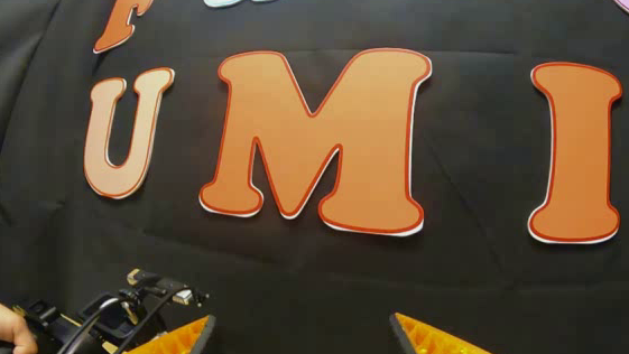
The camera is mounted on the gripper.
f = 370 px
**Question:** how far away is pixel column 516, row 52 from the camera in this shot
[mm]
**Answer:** 439

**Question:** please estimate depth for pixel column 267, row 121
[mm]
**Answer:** 562

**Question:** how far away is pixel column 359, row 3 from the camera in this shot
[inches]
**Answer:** 21.4

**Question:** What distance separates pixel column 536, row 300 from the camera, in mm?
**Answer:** 407

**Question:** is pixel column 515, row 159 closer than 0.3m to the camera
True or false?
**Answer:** False

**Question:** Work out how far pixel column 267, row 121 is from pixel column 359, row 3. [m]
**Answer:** 0.280

